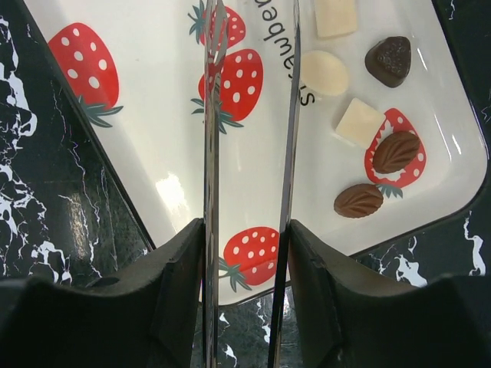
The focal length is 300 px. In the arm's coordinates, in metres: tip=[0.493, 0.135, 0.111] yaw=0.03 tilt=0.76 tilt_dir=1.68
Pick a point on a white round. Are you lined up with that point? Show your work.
White round: pixel (324, 73)
Spot straight below the gripper: (255, 197)
Offset right in the image ≈ 0.052 m
Offset up in the image ≈ 0.093 m
Image right, in the arm's axes = (cos(yaw), sin(yaw)) = (cos(0.03), sin(0.03)) = (1.000, 0.030)
Image up, in the arm's axes = (-sin(yaw), cos(yaw)) = (-0.030, 1.000)
Move = offset right × image right + offset up × image up = 0.052 × (1.000, 0.030) + 0.093 × (-0.030, 1.000) = (0.049, 0.095) m
Target = tip + move = (0.493, 0.135) + (0.049, 0.095) = (0.542, 0.230) m
Distance to move = √(0.049² + 0.095²) = 0.107 m
Lined up (within 0.02 m)? 0.107 ≥ 0.02, so no
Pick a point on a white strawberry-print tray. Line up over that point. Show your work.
White strawberry-print tray: pixel (153, 139)
Spot straight below the gripper: (255, 197)
Offset right in the image ≈ -0.081 m
Offset up in the image ≈ 0.047 m
Image right, in the arm's axes = (cos(yaw), sin(yaw)) = (cos(0.03), sin(0.03)) = (1.000, 0.030)
Image up, in the arm's axes = (-sin(yaw), cos(yaw)) = (-0.030, 1.000)
Move = offset right × image right + offset up × image up = -0.081 × (1.000, 0.030) + 0.047 × (-0.030, 1.000) = (-0.082, 0.045) m
Target = tip + move = (0.493, 0.135) + (-0.082, 0.045) = (0.411, 0.180) m
Distance to move = √((-0.082)² + 0.045²) = 0.094 m
Already lined up (within 0.02 m)? 0.094 ≥ 0.02, so no
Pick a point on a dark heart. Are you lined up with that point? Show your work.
Dark heart: pixel (387, 60)
Spot straight below the gripper: (255, 197)
Offset right in the image ≈ 0.094 m
Offset up in the image ≈ 0.099 m
Image right, in the arm's axes = (cos(yaw), sin(yaw)) = (cos(0.03), sin(0.03)) = (1.000, 0.030)
Image up, in the arm's axes = (-sin(yaw), cos(yaw)) = (-0.030, 1.000)
Move = offset right × image right + offset up × image up = 0.094 × (1.000, 0.030) + 0.099 × (-0.030, 1.000) = (0.091, 0.102) m
Target = tip + move = (0.493, 0.135) + (0.091, 0.102) = (0.584, 0.237) m
Distance to move = √(0.091² + 0.102²) = 0.137 m
Lined up (within 0.02 m)? 0.137 ≥ 0.02, so no
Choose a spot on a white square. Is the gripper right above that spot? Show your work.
White square: pixel (359, 123)
Spot straight below the gripper: (255, 197)
Offset right in the image ≈ 0.075 m
Offset up in the image ≈ 0.056 m
Image right, in the arm's axes = (cos(yaw), sin(yaw)) = (cos(0.03), sin(0.03)) = (1.000, 0.030)
Image up, in the arm's axes = (-sin(yaw), cos(yaw)) = (-0.030, 1.000)
Move = offset right × image right + offset up × image up = 0.075 × (1.000, 0.030) + 0.056 × (-0.030, 1.000) = (0.073, 0.058) m
Target = tip + move = (0.493, 0.135) + (0.073, 0.058) = (0.566, 0.193) m
Distance to move = √(0.073² + 0.058²) = 0.093 m
Lined up (within 0.02 m)? 0.093 ≥ 0.02, so no
